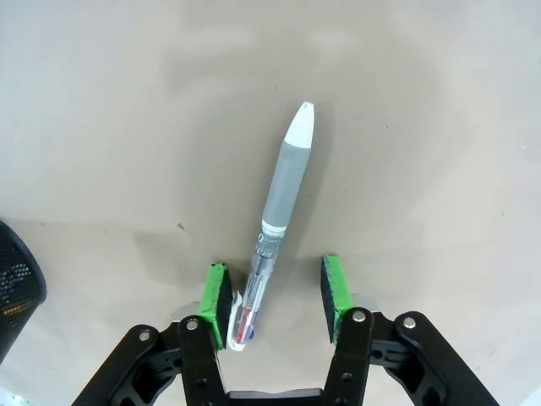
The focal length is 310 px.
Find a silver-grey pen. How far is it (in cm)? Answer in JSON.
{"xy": [283, 194], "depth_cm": 12.2}
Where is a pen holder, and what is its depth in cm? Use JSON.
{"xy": [13, 287], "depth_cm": 13.4}
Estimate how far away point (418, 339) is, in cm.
8.5
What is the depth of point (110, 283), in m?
0.158
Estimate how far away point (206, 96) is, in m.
0.110
